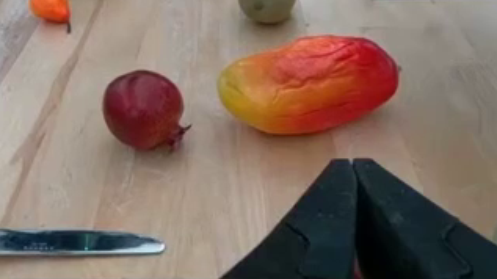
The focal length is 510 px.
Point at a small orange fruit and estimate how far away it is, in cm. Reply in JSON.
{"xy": [49, 0], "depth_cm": 43.8}
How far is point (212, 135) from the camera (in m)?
0.338
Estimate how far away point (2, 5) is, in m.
0.474
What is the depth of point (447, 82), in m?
0.400
